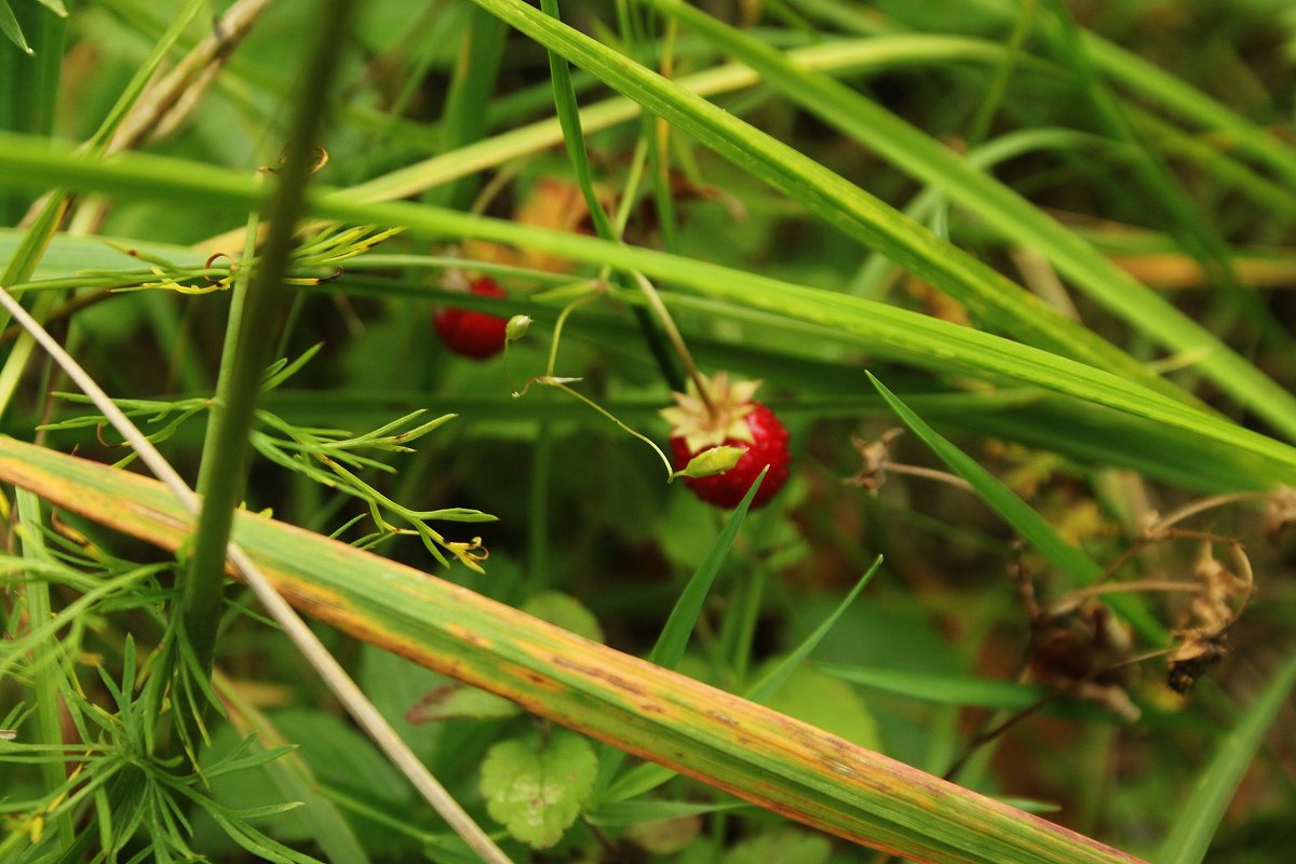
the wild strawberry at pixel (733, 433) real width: 1 cm
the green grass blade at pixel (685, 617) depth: 12 cm
